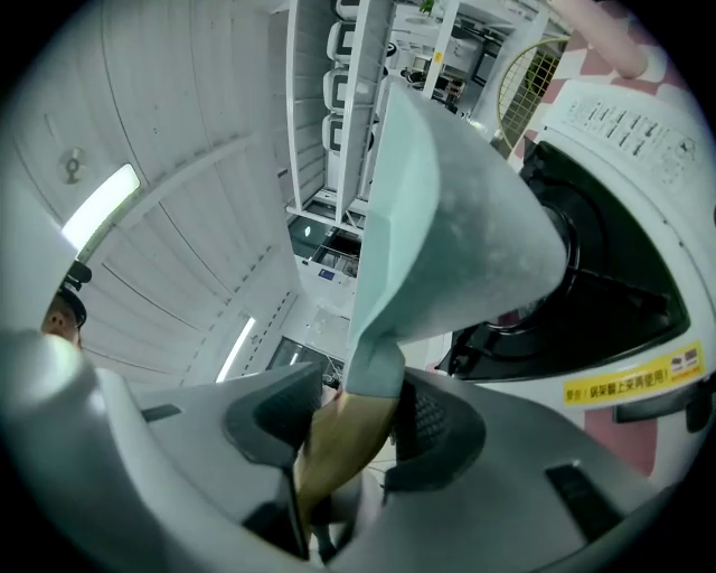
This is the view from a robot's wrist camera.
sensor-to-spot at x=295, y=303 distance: 4.44 meters
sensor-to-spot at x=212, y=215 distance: 1.51 meters
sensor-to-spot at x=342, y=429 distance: 0.07 meters
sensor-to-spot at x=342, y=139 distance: 0.90 meters
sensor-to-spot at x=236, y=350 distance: 2.30 meters
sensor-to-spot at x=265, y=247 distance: 2.75 meters
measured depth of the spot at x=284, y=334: 4.17 meters
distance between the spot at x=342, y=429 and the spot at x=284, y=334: 4.69 meters
